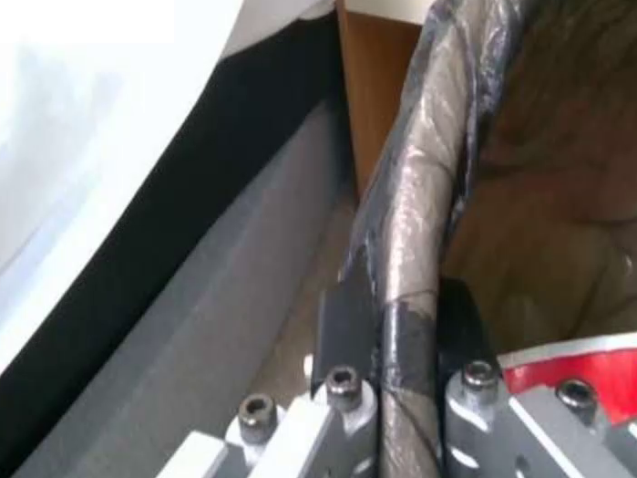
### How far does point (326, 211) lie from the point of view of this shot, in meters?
roughly 0.677 m

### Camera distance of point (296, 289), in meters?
roughly 0.639 m

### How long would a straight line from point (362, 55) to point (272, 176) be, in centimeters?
roughly 22.7 cm

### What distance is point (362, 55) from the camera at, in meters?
roughly 0.661 m

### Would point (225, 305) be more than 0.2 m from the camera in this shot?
yep

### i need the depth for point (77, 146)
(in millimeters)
roughly 264 mm

